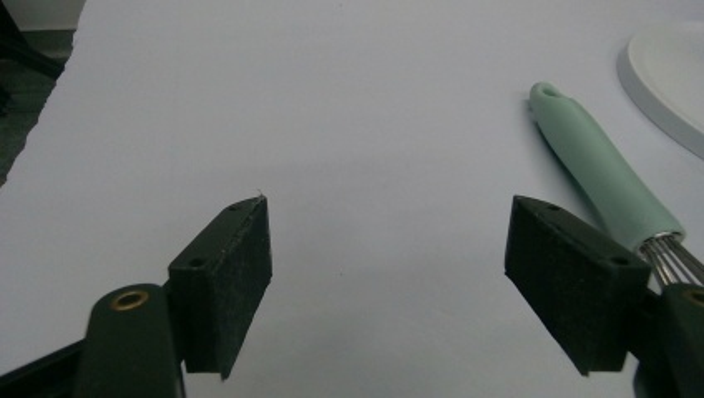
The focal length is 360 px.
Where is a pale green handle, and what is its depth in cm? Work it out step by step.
Location: (598, 178)
Edge pixels: (579, 185), (619, 153)
Span in the image = sqrt((619 - 579)^2 + (185 - 153)^2) = 51 px
Real span: about 2.4 cm
Distance from the camera = focal length * real span / span in the image = 360 * 2.4 / 51 = 16.9 cm
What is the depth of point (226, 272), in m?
0.072
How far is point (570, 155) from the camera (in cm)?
18.5
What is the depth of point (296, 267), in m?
0.151
